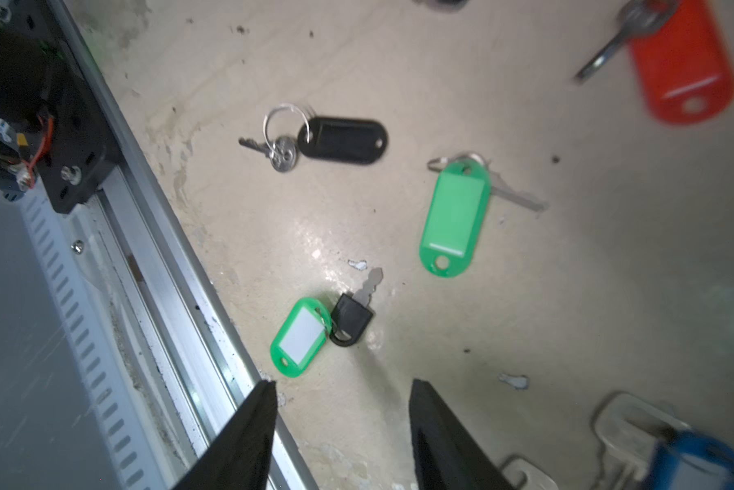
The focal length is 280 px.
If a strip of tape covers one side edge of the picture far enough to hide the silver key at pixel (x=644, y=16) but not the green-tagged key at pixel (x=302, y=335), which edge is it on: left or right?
right

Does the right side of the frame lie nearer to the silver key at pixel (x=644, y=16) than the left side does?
yes

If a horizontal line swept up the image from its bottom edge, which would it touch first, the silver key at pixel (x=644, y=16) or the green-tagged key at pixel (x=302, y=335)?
the green-tagged key

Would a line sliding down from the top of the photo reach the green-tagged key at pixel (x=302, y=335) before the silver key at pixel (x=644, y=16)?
no

